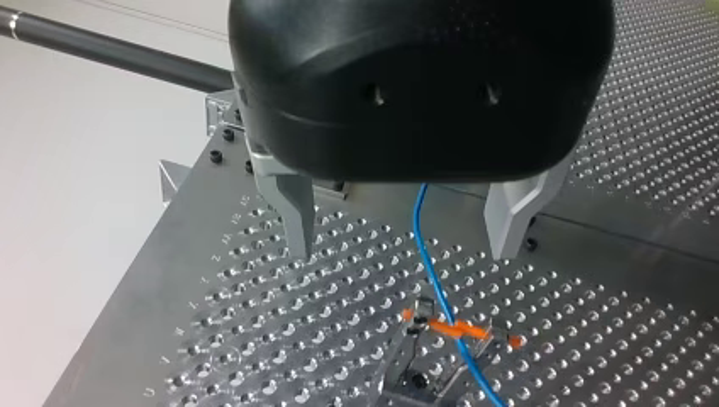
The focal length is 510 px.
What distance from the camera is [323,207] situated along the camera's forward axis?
1.364 feet

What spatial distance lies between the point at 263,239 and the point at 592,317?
25.8 cm

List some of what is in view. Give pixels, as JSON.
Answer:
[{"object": "orange-marked clip", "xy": [450, 328]}, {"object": "cable", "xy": [431, 268]}]

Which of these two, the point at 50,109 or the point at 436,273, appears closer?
the point at 436,273

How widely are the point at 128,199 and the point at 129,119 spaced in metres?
0.304

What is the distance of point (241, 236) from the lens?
14.89 inches

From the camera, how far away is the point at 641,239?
1.541 feet

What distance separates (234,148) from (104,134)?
1109 millimetres

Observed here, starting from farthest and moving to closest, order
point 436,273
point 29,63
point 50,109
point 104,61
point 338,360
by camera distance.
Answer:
point 29,63, point 50,109, point 104,61, point 436,273, point 338,360

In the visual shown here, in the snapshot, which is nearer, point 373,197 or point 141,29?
point 373,197

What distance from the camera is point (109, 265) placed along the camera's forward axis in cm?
110.8

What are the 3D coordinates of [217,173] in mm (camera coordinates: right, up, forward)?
(-119, 37, 416)

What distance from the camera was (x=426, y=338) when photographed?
0.353 m

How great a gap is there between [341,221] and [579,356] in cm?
20.1

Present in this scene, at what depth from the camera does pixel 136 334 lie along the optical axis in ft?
1.027

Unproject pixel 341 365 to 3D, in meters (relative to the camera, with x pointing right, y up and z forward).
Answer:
(-0.015, -0.093, 0.327)

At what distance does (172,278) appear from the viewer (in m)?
0.344

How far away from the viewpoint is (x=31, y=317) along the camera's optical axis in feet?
3.292
